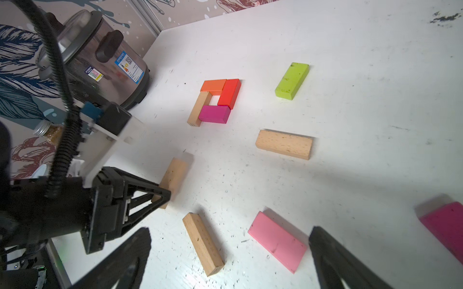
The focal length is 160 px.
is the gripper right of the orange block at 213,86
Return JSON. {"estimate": true}
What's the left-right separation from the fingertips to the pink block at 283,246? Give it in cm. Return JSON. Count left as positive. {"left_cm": -5.7}
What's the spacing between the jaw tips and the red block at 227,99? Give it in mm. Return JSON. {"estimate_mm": 252}
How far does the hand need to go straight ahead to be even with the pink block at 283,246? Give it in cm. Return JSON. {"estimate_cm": 5.0}
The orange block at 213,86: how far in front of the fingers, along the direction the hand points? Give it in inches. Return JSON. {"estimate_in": 11.7}
